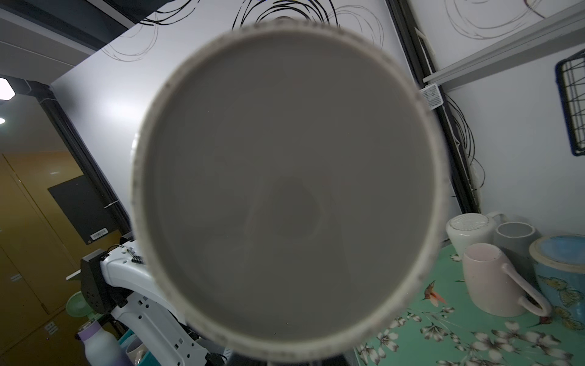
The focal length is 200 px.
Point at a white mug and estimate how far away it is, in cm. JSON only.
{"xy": [468, 231], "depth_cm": 46.0}
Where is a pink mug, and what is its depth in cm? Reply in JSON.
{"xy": [487, 285], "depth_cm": 36.6}
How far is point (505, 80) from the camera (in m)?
0.423
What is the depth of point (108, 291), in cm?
36.0
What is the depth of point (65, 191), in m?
0.725
